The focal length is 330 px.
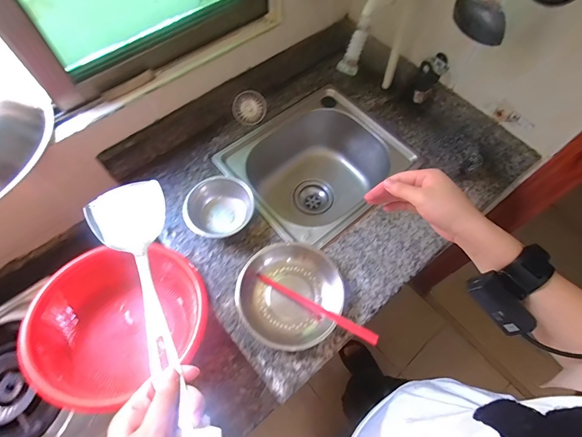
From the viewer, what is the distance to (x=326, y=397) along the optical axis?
4.173 ft

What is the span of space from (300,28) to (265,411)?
83.3cm

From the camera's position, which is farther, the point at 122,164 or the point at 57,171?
the point at 122,164

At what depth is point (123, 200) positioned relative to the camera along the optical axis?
466 mm

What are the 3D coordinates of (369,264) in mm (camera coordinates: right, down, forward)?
(155, 91, 649)

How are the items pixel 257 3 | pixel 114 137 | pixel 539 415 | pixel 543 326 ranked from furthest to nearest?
pixel 257 3
pixel 114 137
pixel 543 326
pixel 539 415

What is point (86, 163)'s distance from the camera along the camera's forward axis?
2.168ft

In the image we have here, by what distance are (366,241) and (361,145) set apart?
0.298 metres

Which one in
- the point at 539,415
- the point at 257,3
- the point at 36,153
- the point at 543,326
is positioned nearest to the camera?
the point at 539,415

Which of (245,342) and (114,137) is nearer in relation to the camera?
(245,342)

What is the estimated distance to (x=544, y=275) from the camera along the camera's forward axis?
1.151 feet

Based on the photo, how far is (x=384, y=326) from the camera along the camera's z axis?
1.459m

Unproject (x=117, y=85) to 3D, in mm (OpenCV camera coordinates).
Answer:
(-340, -259, 645)

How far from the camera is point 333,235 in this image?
675mm

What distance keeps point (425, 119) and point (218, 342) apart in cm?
72.1

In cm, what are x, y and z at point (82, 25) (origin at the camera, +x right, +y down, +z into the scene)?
(-35.6, -32.9, 56.2)

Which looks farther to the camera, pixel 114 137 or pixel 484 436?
pixel 114 137

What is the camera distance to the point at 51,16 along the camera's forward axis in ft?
1.719

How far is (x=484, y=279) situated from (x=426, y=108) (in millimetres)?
575

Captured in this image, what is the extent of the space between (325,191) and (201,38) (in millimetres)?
482

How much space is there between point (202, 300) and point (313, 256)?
0.219 meters

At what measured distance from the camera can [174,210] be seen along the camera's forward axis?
0.699m

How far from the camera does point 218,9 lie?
2.312ft
